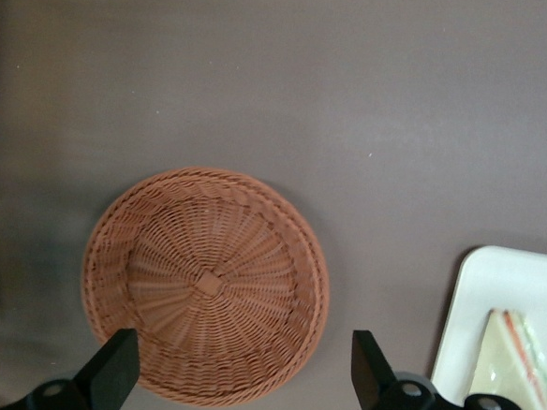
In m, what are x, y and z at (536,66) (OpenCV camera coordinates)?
(0.305, -0.160, 0.424)

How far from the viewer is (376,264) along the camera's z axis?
1.513 ft

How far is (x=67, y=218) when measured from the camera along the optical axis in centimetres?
47.2

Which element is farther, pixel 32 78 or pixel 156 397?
pixel 156 397

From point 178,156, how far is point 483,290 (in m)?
0.42

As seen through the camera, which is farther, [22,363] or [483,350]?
[22,363]

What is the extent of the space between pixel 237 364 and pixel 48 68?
43.9cm

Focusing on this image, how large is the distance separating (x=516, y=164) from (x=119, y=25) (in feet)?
1.66

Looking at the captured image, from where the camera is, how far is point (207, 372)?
463 mm

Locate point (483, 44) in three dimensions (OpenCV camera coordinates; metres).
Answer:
(0.244, -0.186, 0.424)

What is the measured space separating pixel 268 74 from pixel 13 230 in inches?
15.33

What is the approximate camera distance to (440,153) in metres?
0.44

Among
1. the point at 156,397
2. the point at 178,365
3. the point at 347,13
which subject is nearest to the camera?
the point at 347,13

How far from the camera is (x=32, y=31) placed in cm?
44.6

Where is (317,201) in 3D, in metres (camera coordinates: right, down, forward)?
(0.056, -0.004, 0.454)

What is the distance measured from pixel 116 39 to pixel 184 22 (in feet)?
0.28

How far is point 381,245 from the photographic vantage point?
1.502ft

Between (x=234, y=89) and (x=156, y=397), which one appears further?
(x=156, y=397)

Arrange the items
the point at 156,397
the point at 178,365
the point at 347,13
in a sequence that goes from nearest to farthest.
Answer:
the point at 347,13 → the point at 178,365 → the point at 156,397

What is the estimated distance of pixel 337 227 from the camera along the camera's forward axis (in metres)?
0.46

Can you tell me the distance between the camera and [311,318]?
42.2cm

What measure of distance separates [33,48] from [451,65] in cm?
50.3

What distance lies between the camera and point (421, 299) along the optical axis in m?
0.46
